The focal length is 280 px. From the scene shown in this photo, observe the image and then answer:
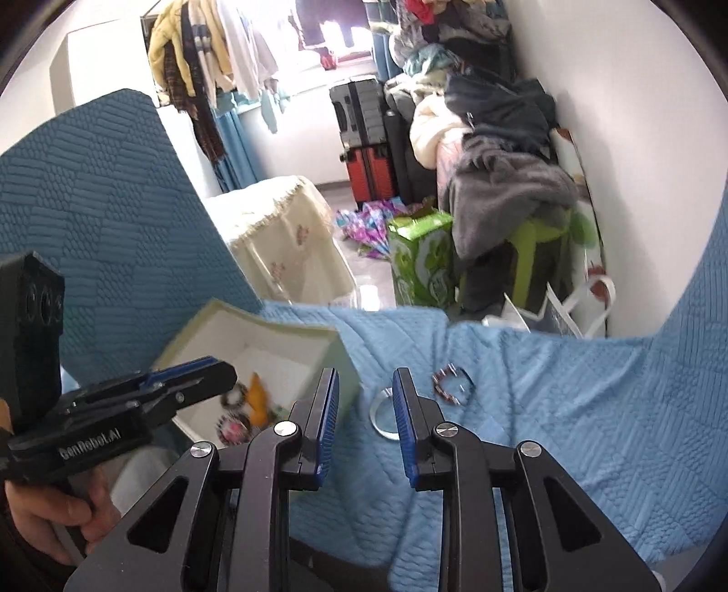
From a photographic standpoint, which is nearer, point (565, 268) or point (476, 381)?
point (476, 381)

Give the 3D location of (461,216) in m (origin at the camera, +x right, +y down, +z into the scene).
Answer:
(0.255, -0.224, 0.659)

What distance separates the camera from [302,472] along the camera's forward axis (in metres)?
0.062

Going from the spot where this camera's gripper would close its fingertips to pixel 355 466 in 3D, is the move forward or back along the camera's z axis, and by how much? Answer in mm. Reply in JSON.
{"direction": "forward", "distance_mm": 146}

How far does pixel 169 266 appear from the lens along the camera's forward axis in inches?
13.78

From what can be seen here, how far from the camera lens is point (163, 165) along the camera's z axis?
31.5 cm

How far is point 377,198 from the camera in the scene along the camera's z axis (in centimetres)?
156.7

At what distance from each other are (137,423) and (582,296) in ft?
2.307

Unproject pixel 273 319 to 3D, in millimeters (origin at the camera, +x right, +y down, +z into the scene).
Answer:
(-163, 29, 501)

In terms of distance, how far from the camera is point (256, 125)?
6.240 feet

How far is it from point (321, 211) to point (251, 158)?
1.822m

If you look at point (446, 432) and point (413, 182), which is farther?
point (413, 182)

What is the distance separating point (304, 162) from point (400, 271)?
179.5 centimetres

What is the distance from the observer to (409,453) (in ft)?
0.244

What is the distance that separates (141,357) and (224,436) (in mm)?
166

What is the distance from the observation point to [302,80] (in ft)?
5.027

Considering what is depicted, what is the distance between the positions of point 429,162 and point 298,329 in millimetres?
1035

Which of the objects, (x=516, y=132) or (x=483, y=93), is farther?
(x=483, y=93)

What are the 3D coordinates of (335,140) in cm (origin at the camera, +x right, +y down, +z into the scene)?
(-21.1, -129.0, 194.5)

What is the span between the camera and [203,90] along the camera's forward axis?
83.3 cm

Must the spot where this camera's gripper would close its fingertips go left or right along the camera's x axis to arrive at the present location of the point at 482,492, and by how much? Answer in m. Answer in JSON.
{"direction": "right", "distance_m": 0.028}

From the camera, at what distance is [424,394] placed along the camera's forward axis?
1.054 feet

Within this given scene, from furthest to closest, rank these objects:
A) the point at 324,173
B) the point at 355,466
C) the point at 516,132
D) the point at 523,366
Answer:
the point at 324,173 → the point at 516,132 → the point at 523,366 → the point at 355,466

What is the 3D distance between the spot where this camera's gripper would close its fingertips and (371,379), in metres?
0.238

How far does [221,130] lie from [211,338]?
220.4 centimetres

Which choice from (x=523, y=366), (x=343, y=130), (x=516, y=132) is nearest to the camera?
(x=523, y=366)

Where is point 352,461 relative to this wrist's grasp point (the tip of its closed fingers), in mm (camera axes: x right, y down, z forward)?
(-11, 142, 150)
